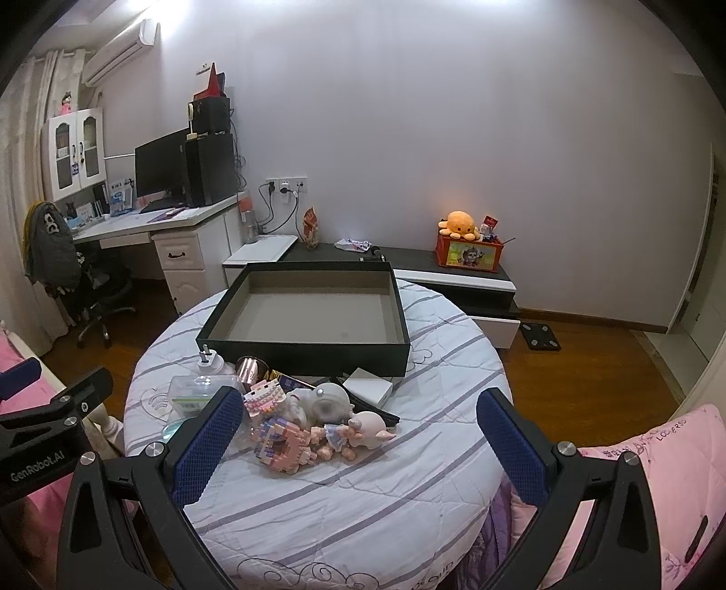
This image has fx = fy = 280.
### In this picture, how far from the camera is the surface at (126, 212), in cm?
The distance between the lens and the surface at (126, 212) is 146.7 cm.

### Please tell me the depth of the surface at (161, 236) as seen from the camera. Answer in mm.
The surface at (161, 236) appears at a camera distance of 1068 mm.

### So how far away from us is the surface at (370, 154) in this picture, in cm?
The distance from the camera to the surface at (370, 154) is 129.1 cm.

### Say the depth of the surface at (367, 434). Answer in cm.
The surface at (367, 434) is at a depth of 25.4 cm.

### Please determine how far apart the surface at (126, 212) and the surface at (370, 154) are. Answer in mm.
In the real scene, the surface at (126, 212) and the surface at (370, 154) are separated by 1821 mm, point to point.

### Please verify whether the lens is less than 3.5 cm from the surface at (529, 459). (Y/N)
N

